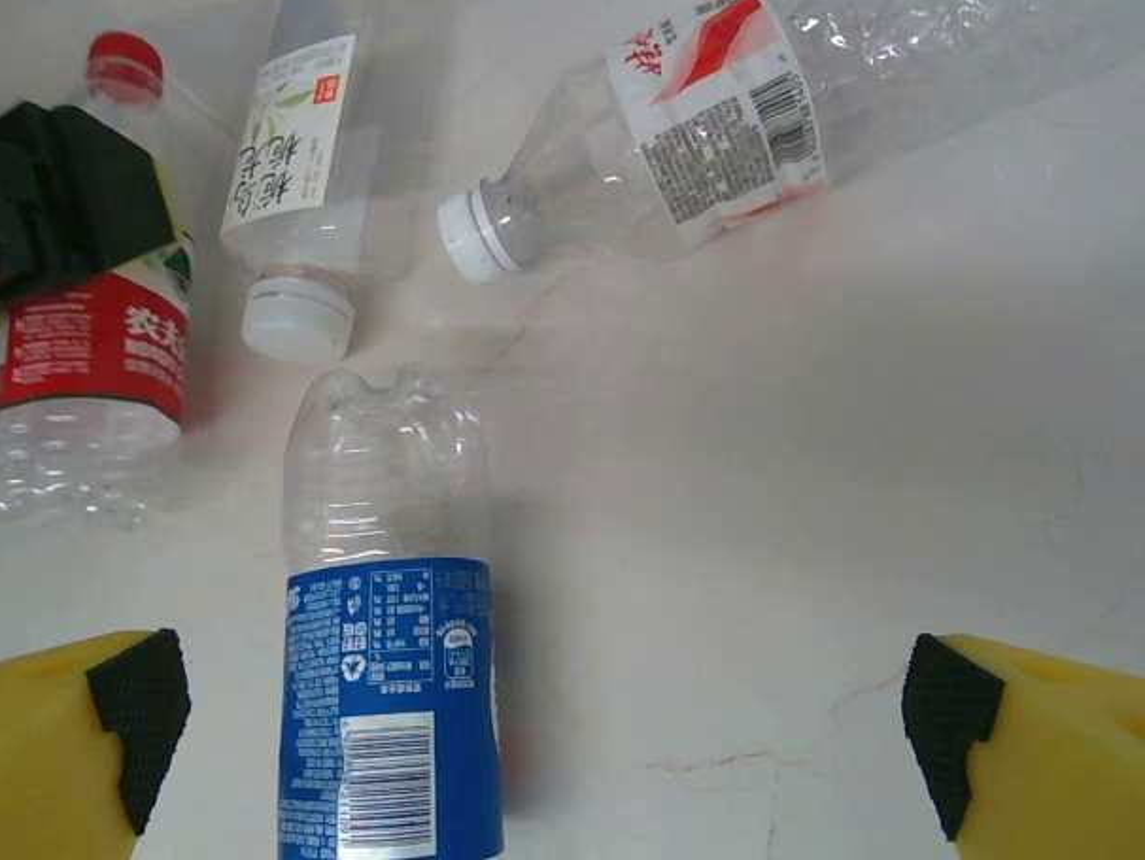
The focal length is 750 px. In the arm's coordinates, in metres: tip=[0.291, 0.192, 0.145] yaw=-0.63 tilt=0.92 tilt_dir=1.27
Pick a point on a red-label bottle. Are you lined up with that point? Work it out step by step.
Red-label bottle: at (89, 331)
Where the gripper would land, going straight down: (728, 692)
Error right in the picture ~ -0.205 m
Error up in the picture ~ 0.120 m
Picture right, in the arm's axes = (cos(yaw), sin(yaw)) = (cos(-0.63), sin(-0.63)) = (0.808, -0.589)
Picture up, in the arm's axes = (-sin(yaw), cos(yaw)) = (0.589, 0.808)
Move = error right * picture right + error up * picture up = -0.205 * (0.808, -0.589) + 0.120 * (0.589, 0.808) = (-0.095, 0.218) m
Goal = tip + move = (0.291, 0.192) + (-0.095, 0.218) = (0.196, 0.410) m
Distance to move = sqrt((-0.095)**2 + 0.218**2) = 0.238 m
Lined up (within 0.02 m)? 0.238 >= 0.02, so no
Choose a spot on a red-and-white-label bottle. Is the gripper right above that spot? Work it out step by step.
Red-and-white-label bottle: at (730, 106)
Where the gripper would land, going straight down: (728, 692)
Error right in the picture ~ 0.024 m
Error up in the picture ~ 0.149 m
Picture right, in the arm's axes = (cos(yaw), sin(yaw)) = (cos(-0.63), sin(-0.63)) = (0.808, -0.589)
Picture up, in the arm's axes = (-sin(yaw), cos(yaw)) = (0.589, 0.808)
Move = error right * picture right + error up * picture up = 0.024 * (0.808, -0.589) + 0.149 * (0.589, 0.808) = (0.107, 0.106) m
Goal = tip + move = (0.291, 0.192) + (0.107, 0.106) = (0.398, 0.298) m
Distance to move = sqrt(0.107**2 + 0.106**2) = 0.151 m
Lined up (within 0.02 m)? 0.151 >= 0.02, so no
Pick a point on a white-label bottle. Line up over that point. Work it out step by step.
White-label bottle: at (316, 163)
Where the gripper would land, going straight down: (728, 692)
Error right in the picture ~ -0.128 m
Error up in the picture ~ 0.186 m
Picture right, in the arm's axes = (cos(yaw), sin(yaw)) = (cos(-0.63), sin(-0.63)) = (0.808, -0.589)
Picture up, in the arm's axes = (-sin(yaw), cos(yaw)) = (0.589, 0.808)
Move = error right * picture right + error up * picture up = -0.128 * (0.808, -0.589) + 0.186 * (0.589, 0.808) = (0.006, 0.226) m
Goal = tip + move = (0.291, 0.192) + (0.006, 0.226) = (0.297, 0.418) m
Distance to move = sqrt(0.006**2 + 0.226**2) = 0.226 m
Lined up to begin with (within 0.02 m)? 0.226 >= 0.02, so no
